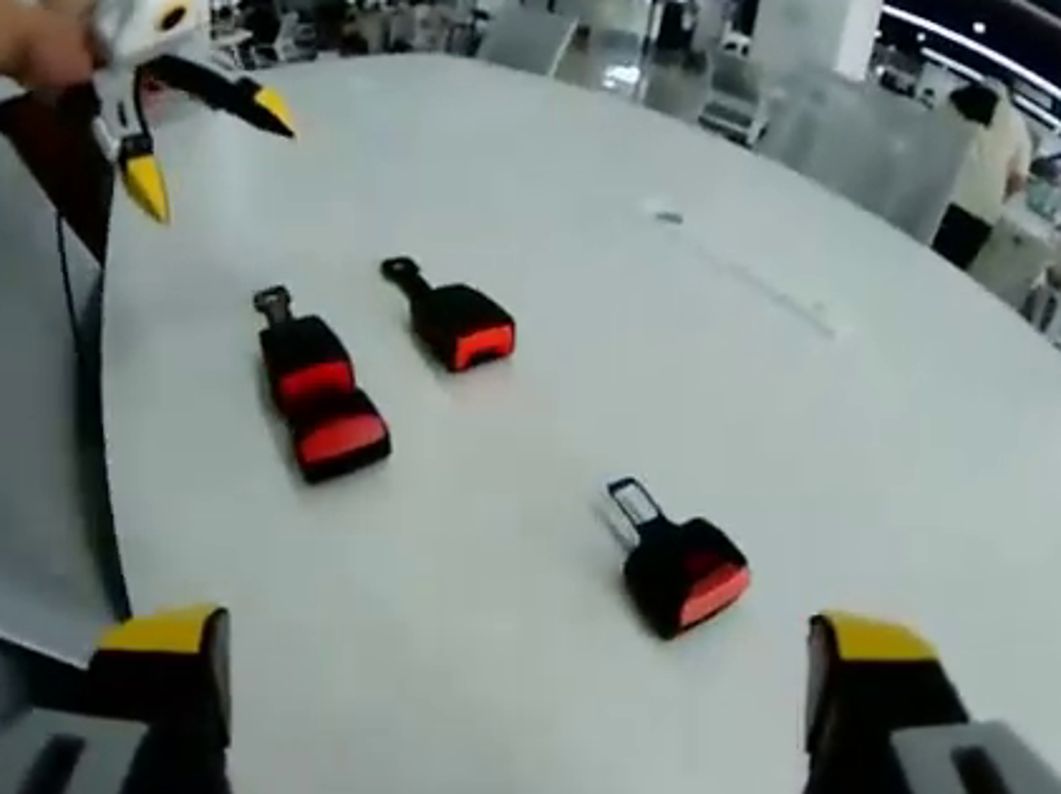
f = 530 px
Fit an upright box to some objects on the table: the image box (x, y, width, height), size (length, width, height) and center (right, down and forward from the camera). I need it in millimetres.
black seat belt buckle: [607, 476, 144, 164]; [80, 45, 33]; [62, 77, 243] mm
black seat belt buckle: [287, 388, 104, 96]; [48, 41, 32]; [-102, 23, 269] mm

